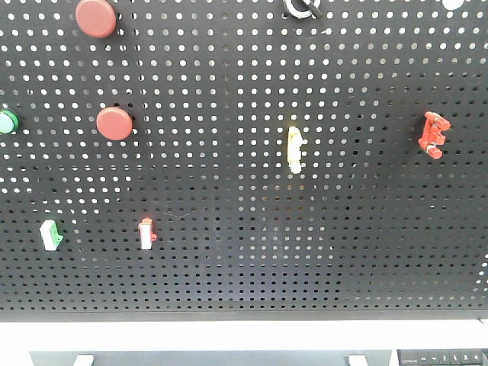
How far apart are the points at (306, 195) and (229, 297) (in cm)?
20.2
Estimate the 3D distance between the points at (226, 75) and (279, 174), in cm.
14.0
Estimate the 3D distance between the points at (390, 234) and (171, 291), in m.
0.326
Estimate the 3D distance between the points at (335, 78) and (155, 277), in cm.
36.8
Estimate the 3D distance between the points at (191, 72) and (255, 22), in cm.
8.8
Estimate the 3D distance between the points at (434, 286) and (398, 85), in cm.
30.9
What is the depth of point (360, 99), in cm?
43.8
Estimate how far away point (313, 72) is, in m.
0.420
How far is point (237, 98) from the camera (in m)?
0.433
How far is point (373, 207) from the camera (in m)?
0.500
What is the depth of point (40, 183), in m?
0.475
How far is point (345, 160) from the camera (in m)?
0.469
